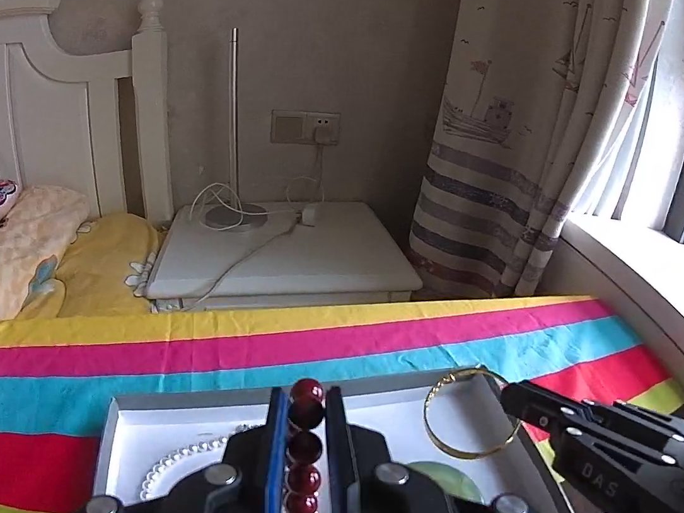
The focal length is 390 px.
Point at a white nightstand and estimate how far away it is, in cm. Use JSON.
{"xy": [338, 261], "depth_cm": 77.8}
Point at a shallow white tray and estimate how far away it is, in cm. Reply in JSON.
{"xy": [149, 425], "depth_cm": 25.6}
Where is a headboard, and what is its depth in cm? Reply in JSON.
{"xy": [36, 113], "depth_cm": 72.8}
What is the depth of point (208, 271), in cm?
72.0
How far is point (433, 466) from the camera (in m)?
0.230
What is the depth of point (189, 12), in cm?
70.4
